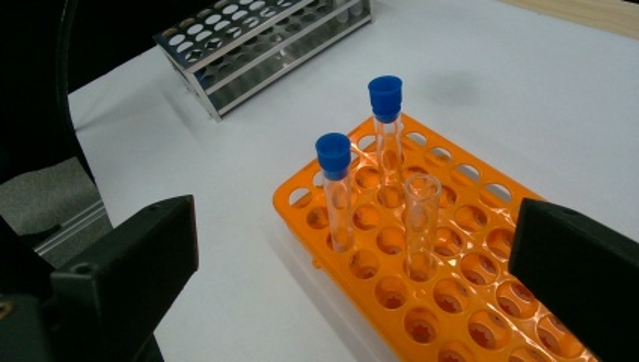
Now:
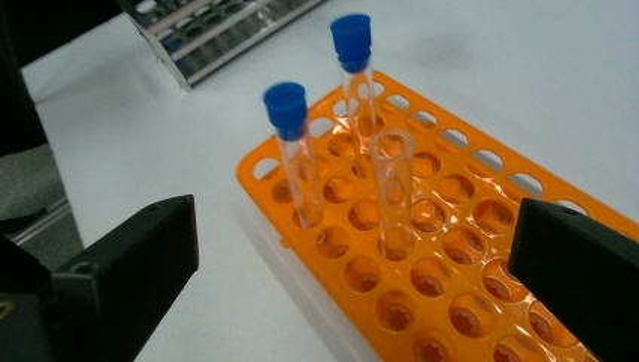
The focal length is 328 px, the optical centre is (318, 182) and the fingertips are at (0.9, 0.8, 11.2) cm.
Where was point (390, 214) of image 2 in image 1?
[415, 240]
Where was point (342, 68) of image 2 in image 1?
[375, 118]
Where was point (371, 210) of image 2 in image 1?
[394, 235]
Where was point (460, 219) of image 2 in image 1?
[475, 245]
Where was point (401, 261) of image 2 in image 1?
[425, 282]
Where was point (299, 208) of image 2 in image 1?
[333, 234]
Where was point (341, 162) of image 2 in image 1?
[368, 192]
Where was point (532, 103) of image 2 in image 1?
[536, 138]
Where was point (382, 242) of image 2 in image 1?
[407, 264]
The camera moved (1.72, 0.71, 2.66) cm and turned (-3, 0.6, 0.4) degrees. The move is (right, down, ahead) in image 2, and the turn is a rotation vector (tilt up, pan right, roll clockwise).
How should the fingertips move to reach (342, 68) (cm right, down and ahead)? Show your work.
Same point in image 1: (375, 118)
Lens distortion: small
With the camera's turn undone = (375, 118) rotated by (3, -0.6, -0.4) degrees = (372, 100)
Disparity in y = 100 − 68 = 32 px
Pixels from centre = 100 − 182 = -82 px
Depth = (focal length × move down − pixels from centre × move ahead) / disparity = (328 × 0.71 − (-82) × 2.66) / 32 = (232.88 − (-218.12)) / 32 = 451 / 32 = 14.1 cm
Right of the camera = (x − centre x) × depth / focal length = (342 − 318) × 14.1 / 328 = 1.0 cm
Down from the camera = (y − centre y) × depth / focal length = (68 − 182) × 14.1 / 328 = -4.9 cm
From the fingertips = (right, down, depth) − fingertips = (1.0, -4.9, 14.1) − (0.9, 0.8, 11.2) = (0.1, -5.7, 2.9) cm
Is that point where the fingertips would close? no
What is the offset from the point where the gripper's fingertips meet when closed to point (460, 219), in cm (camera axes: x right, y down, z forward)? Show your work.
Same point in image 1: (475, 245)
Lens distortion: small
With the camera's turn undone = (475, 245) rotated by (3, -0.6, -0.4) degrees = (470, 226)
Disparity in x = 470 − 460 = 10 px
Pixels from centre = 470 − 318 = 152 px
Depth = (focal length × move right − pixels from centre × move ahead) / disparity = (328 × 1.72 − 152 × 2.66) / 10 = (564.16 − 404.32) / 10 = 159.84 / 10 = 16.0 cm
Right of the camera = (x − centre x) × depth / focal length = (460 − 318) × 16.0 / 328 = 6.9 cm
Down from the camera = (y − centre y) × depth / focal length = (219 − 182) × 16.0 / 328 = 1.8 cm
From the fingertips = (right, down, depth) − fingertips = (6.9, 1.8, 16.0) − (0.9, 0.8, 11.2) = (6.0, 1.0, 4.8) cm
Is that point where the fingertips would close? no
